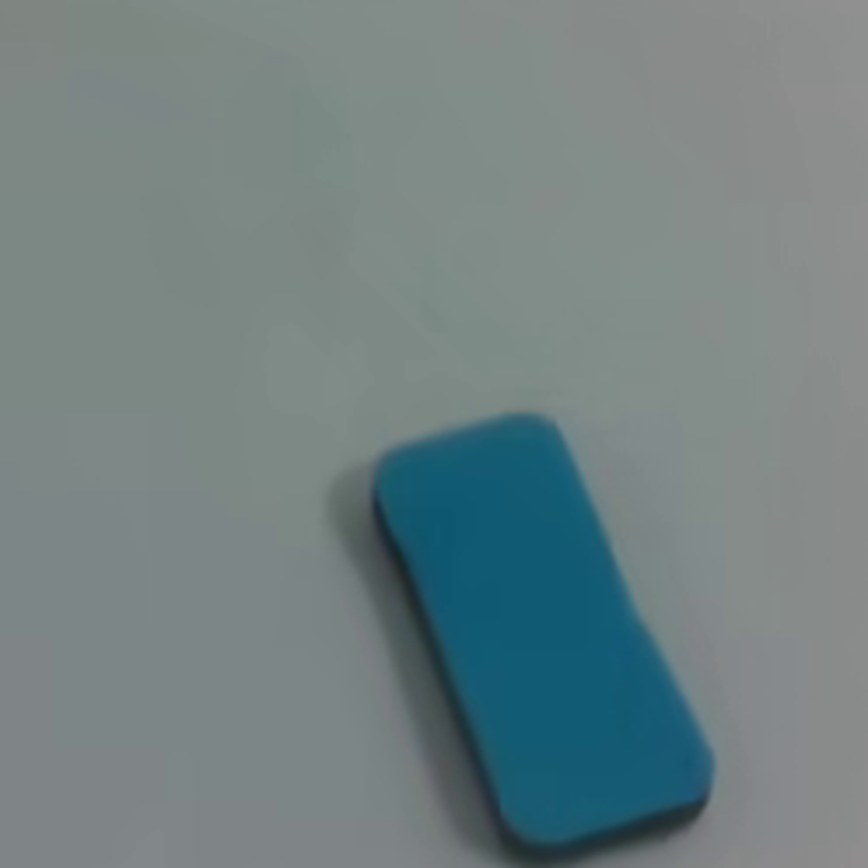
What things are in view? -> A blue, rounded block that looks like a whiteboard eraser lies on a plain greyish surface.
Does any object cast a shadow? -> Yes, along its left side.
How wide is the eraser at <537, 635>, for grasping purposes in cm? -> Close to 4.8 cm.
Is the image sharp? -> No, it's soft and a bit blurry.
